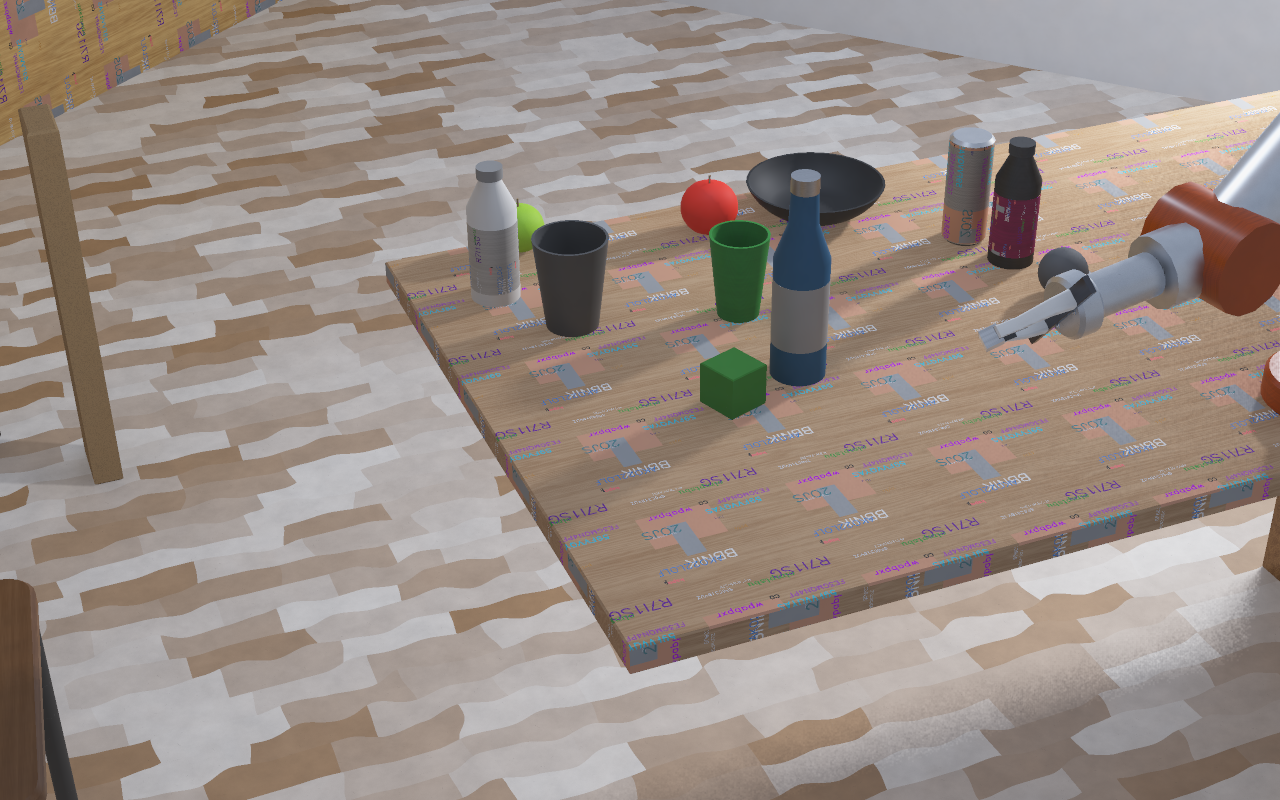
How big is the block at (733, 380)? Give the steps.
True size: about 7.6 cm
Opposite edges: (733, 347), (733, 418)
Size in the image = 418 - 347 = 71 px
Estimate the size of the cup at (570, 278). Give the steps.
True size: about 12.9 cm
Opposite edges: (570, 220), (570, 336)
Size in the image = 336 - 220 = 116 px
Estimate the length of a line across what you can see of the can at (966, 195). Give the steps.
True size: about 14.2 cm
Opposite edges: (962, 245), (973, 127)
Size in the image = sqrt((973 - 962)^2 + (245 - 127)^2) = 119 px
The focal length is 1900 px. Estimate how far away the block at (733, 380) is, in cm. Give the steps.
Depth = focal length * true size / size in the image = 1900 * 7.6 / 71 = 203.4 cm
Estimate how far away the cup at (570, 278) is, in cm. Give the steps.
Depth = focal length * true size / size in the image = 1900 * 12.9 / 116 = 211.3 cm
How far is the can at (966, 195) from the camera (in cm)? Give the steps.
Depth = focal length * true size / size in the image = 1900 * 14.2 / 119 = 226.7 cm
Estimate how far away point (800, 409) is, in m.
1.97
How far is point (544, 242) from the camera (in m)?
2.09
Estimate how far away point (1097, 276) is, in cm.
167.6
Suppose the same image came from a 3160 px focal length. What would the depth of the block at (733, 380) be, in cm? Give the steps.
Depth = focal length * true size / size in the image = 3160 * 7.6 / 71 = 338.3 cm
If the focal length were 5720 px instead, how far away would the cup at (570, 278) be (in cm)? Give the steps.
Depth = focal length * true size / size in the image = 5720 * 12.9 / 116 = 636.1 cm
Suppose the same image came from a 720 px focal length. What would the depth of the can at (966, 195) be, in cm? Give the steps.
Depth = focal length * true size / size in the image = 720 * 14.2 / 119 = 85.9 cm
